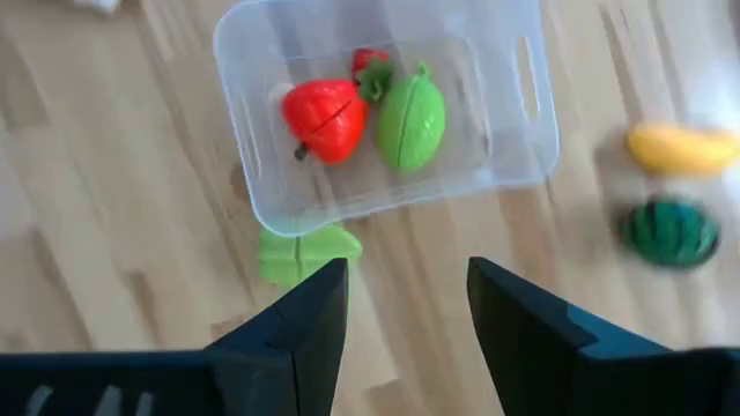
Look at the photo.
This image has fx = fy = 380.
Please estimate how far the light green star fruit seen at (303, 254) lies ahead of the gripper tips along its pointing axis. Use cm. Approx. 15.5 cm.
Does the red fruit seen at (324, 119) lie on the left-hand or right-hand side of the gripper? Left.
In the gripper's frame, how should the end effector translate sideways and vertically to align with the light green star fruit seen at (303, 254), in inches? 2.5 in left / 2.9 in down.
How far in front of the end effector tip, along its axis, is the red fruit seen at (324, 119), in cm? Approx. 16.7 cm.
